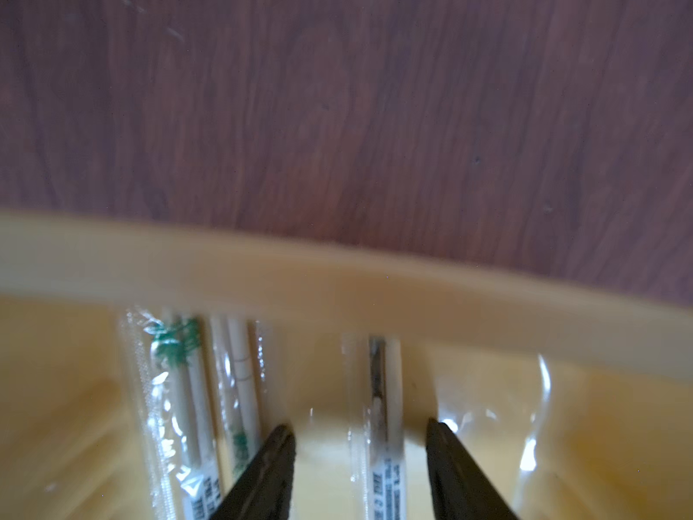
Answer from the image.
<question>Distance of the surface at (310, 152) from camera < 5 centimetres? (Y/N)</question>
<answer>N</answer>
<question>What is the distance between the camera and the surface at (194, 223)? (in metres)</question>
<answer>0.090</answer>
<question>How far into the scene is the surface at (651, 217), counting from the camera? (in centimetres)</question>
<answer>8.2</answer>
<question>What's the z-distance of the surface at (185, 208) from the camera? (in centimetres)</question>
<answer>8.9</answer>
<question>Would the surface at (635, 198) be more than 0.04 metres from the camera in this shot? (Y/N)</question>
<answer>Y</answer>
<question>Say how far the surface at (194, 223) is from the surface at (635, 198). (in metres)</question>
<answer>0.132</answer>
